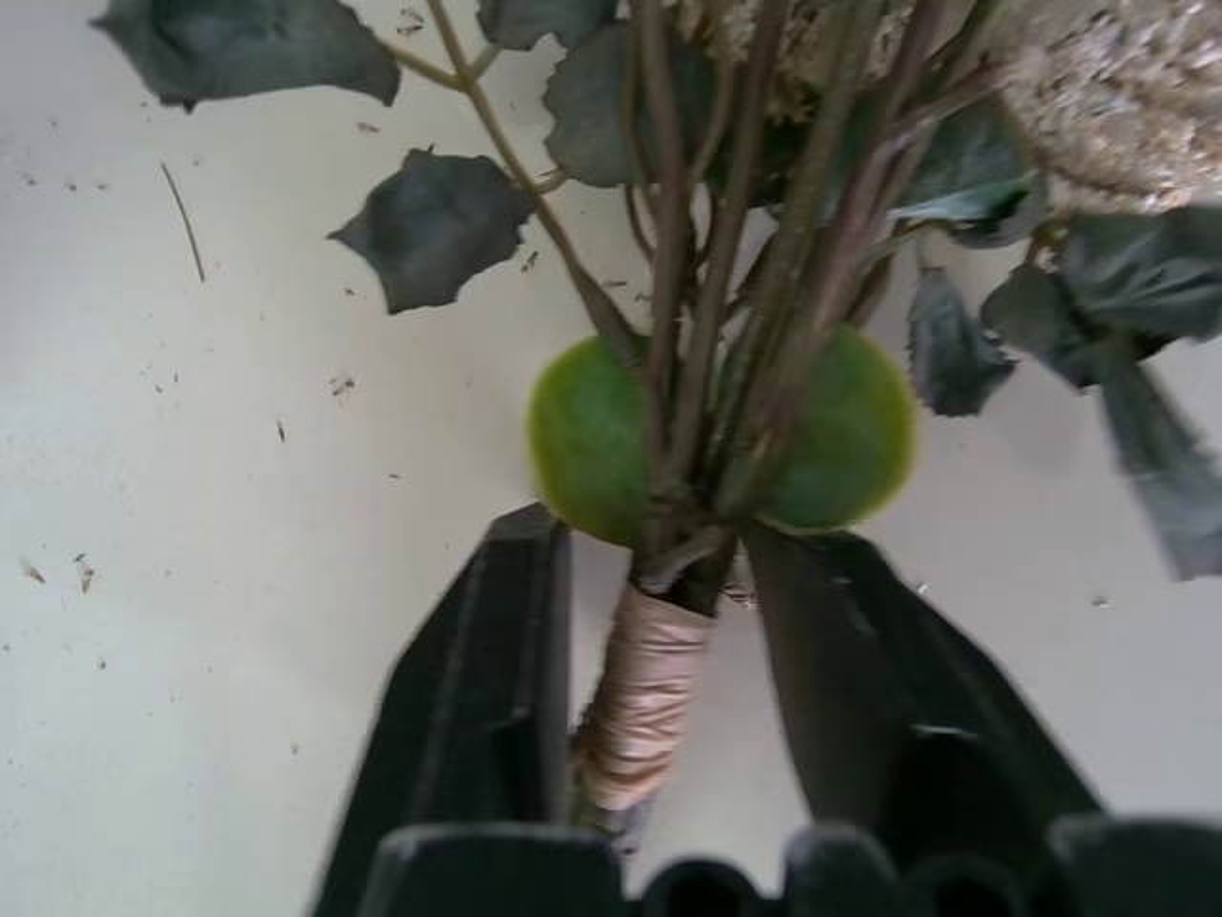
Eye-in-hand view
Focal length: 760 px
How wide should I open the fingers to get around the taped stem wrap near 642,696? (in inches)
0.5 inches

